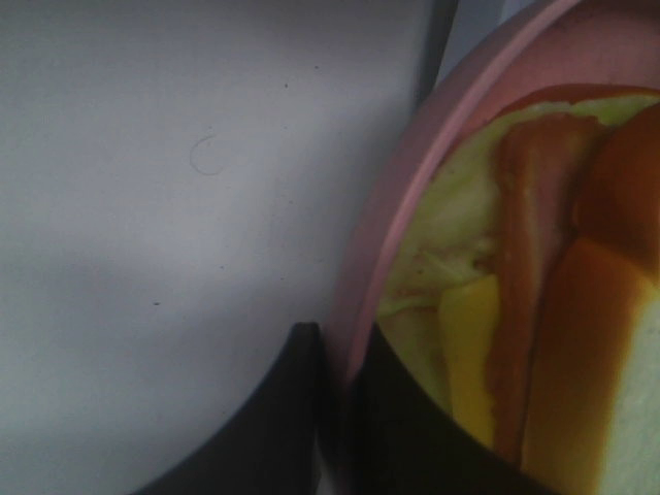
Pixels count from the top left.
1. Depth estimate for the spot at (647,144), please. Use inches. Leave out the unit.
4.2
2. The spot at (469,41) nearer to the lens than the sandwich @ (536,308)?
No
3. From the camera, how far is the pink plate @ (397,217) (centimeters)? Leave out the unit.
9.4
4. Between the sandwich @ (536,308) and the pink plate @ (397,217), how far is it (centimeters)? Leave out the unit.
4.3
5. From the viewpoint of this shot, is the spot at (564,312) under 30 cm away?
Yes
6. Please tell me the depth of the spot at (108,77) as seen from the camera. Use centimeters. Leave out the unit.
17.7
